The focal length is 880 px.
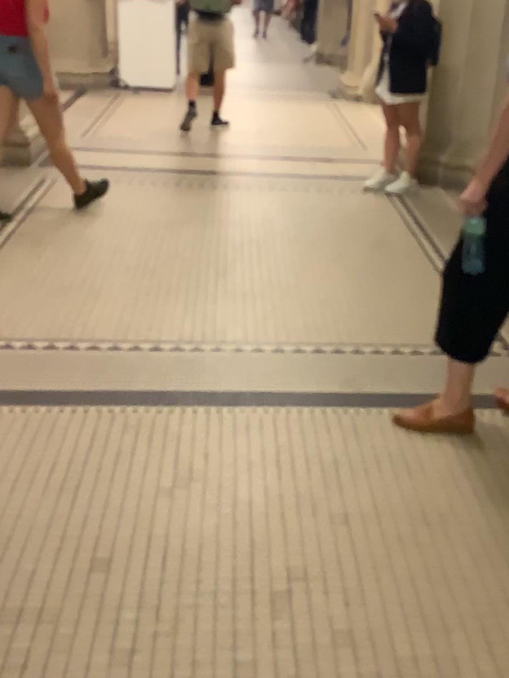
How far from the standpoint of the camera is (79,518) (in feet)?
7.94

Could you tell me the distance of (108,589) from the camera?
7.12ft

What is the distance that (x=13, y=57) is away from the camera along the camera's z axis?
457 centimetres

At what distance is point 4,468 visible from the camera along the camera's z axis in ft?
8.60

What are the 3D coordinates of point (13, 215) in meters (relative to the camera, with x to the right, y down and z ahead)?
(-1.33, -0.69, 4.89)

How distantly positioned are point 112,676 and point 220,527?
0.56m

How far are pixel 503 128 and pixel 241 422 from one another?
126 centimetres

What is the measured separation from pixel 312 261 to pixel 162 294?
0.86 m

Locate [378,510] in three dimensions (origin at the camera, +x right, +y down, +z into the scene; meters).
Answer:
(0.35, 0.48, 2.49)

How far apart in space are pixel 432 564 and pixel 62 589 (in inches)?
36.0

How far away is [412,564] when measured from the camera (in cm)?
227

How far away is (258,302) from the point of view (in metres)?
3.88

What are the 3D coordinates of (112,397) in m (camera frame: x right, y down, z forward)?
(-0.48, 0.20, 3.06)

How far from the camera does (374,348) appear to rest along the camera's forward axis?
11.4 feet

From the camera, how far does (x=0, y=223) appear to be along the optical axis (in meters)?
4.76

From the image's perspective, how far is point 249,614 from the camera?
210 centimetres
